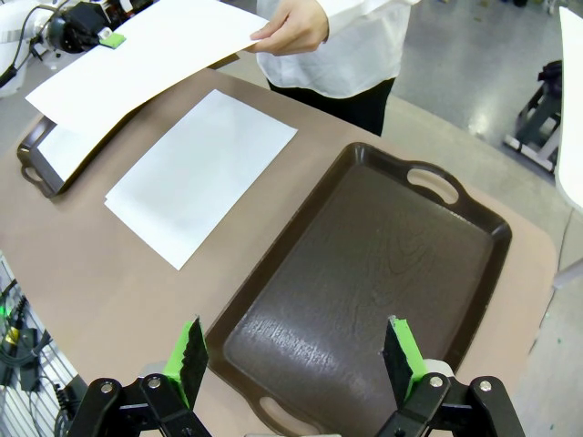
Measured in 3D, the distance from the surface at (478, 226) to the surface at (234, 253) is 349 mm.
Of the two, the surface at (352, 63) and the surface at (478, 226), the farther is the surface at (352, 63).
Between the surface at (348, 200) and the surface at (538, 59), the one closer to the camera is the surface at (348, 200).
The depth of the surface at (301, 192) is 489 mm.
